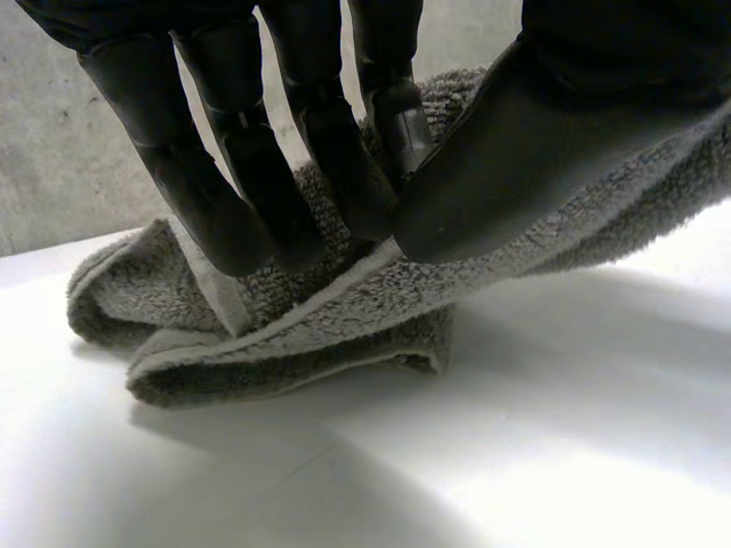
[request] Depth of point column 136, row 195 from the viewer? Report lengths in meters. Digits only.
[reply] 0.608
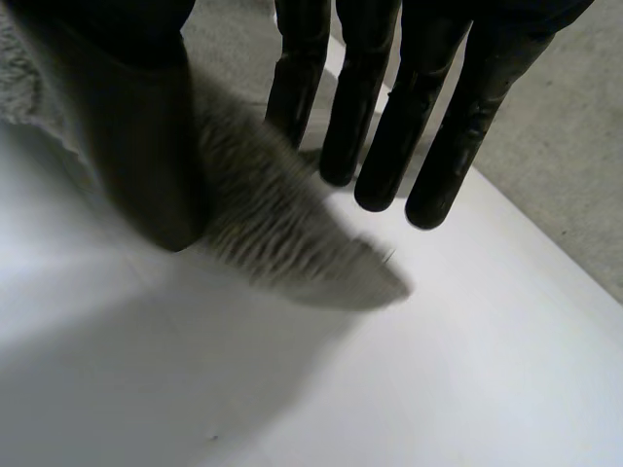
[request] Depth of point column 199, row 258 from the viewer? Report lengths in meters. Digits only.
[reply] 0.156
